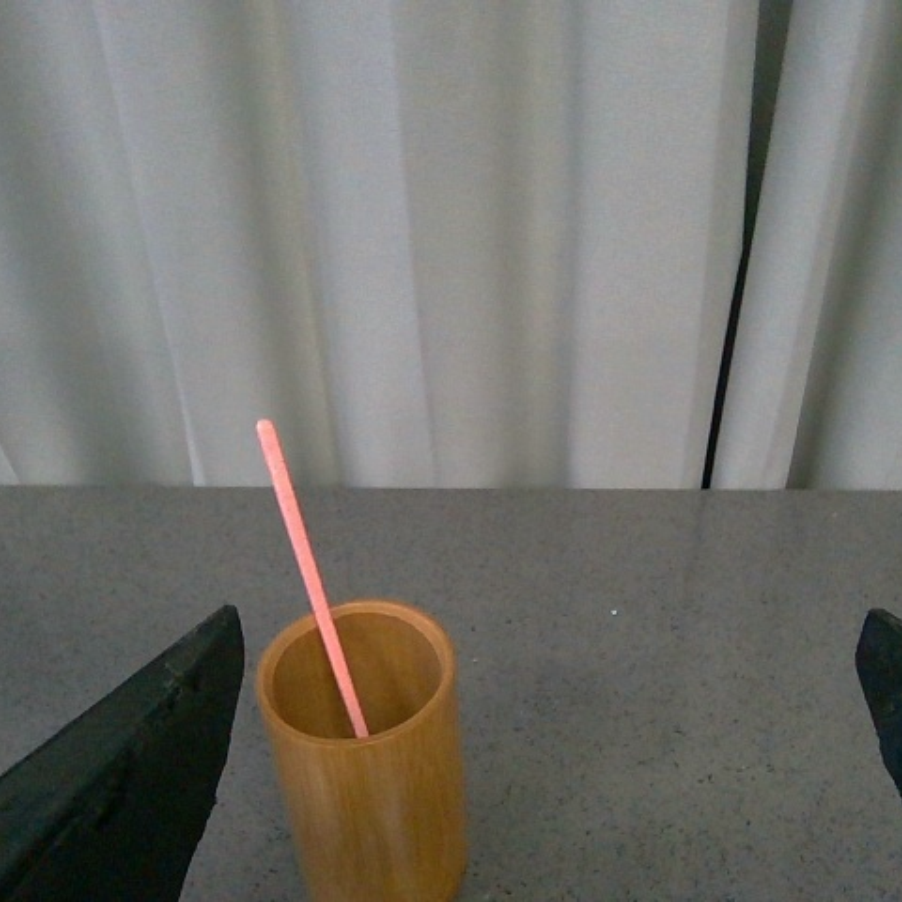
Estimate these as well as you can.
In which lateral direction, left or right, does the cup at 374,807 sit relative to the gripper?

left

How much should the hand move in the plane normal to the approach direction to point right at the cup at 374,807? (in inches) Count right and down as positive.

-1.7, 6.8

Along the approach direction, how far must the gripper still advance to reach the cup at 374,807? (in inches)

3.7

